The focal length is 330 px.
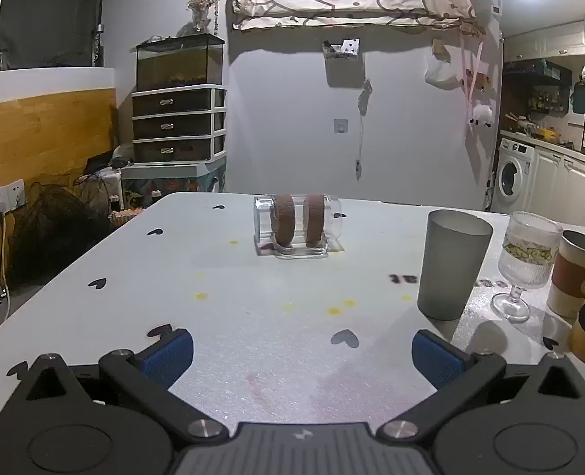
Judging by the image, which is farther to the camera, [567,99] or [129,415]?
[567,99]

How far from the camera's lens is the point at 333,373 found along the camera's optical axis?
27.6 centimetres

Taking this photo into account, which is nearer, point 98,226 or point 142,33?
point 98,226

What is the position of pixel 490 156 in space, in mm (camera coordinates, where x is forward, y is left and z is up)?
(1185, -819, 349)

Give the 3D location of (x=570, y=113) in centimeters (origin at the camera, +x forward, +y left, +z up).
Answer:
(206.3, -247.4, 117.7)

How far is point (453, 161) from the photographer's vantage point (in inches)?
47.88

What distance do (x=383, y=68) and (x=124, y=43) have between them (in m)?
1.099

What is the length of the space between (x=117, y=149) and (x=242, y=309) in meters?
1.186

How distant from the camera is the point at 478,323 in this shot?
333 mm

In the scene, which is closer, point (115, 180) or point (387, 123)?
point (115, 180)

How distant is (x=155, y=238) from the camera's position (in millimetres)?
535

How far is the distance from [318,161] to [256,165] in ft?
0.814

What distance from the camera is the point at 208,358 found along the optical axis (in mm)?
288

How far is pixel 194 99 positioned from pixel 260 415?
1.067 m

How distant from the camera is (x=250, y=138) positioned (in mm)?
1288

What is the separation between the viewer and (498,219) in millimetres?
665

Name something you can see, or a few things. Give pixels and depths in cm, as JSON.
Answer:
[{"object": "white table", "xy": [258, 352], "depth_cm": 30.0}, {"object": "grey tumbler", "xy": [452, 264], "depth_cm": 31.2}]

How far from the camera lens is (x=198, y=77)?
1.041 meters
